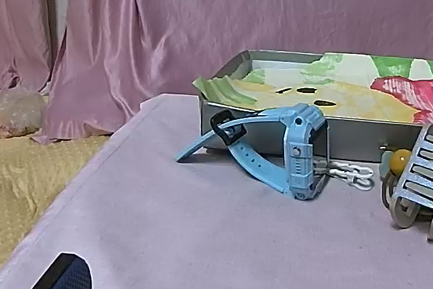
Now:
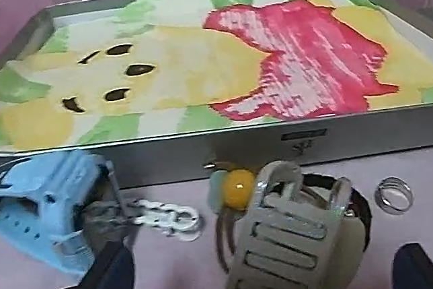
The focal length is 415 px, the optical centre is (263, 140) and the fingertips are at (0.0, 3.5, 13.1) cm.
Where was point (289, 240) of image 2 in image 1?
[431, 174]
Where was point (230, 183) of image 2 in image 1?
[395, 157]
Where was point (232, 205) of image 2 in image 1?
[395, 172]
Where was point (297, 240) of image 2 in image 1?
out of view
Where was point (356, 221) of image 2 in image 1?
out of view
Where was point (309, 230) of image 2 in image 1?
out of view
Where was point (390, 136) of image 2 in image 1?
out of view
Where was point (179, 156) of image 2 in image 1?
[362, 139]
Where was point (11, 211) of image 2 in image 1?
[244, 146]
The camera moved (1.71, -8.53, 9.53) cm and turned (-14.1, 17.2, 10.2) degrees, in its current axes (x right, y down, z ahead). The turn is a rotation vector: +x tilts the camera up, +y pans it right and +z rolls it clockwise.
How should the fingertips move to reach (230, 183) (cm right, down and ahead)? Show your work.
In image 1: (395, 157)
Lens distortion: small
Without the rotation = (395, 157) rotated by (14.1, -17.2, -10.2) degrees = (260, 43)
Parallax in y = 43 - 183 = -140 px
Pixels from centre = 43 - 140 = -97 px
Depth = (focal length * move down - pixels from centre * move ahead) / parallax = (415 * (-8.53) - (-97) * 9.53) / (-140) = (-3539.95 - (-924.41)) / (-140) = -2615.54 / (-140) = 18.7 cm
Right of the camera = (x - centre x) * depth / focal length = (230 - 263) * 18.7 / 415 = -1.5 cm
Down from the camera = (y - centre y) * depth / focal length = (183 - 140) * 18.7 / 415 = 1.9 cm
From the fingertips = (right, down, depth) - fingertips = (-1.5, 1.9, 18.7) - (0.0, 3.5, 13.1) = (-1.5, -1.6, 5.6) cm
Between the fingers? no
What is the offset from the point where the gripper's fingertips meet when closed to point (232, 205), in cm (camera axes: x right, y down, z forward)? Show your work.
In image 1: (395, 172)
Lens distortion: small
Without the rotation = (395, 172) rotated by (14.1, -17.2, -10.2) degrees = (262, 57)
Parallax in y = 57 - 205 = -148 px
Pixels from centre = 57 - 140 = -83 px
Depth = (focal length * move down - pixels from centre * move ahead) / parallax = (415 * (-8.53) - (-83) * 9.53) / (-148) = (-3539.95 - (-790.99)) / (-148) = -2748.96 / (-148) = 18.6 cm
Right of the camera = (x - centre x) * depth / focal length = (232 - 263) * 18.6 / 415 = -1.4 cm
Down from the camera = (y - centre y) * depth / focal length = (205 - 140) * 18.6 / 415 = 2.9 cm
From the fingertips = (right, down, depth) - fingertips = (-1.4, 2.9, 18.6) - (0.0, 3.5, 13.1) = (-1.4, -0.6, 5.5) cm
Between the fingers? no
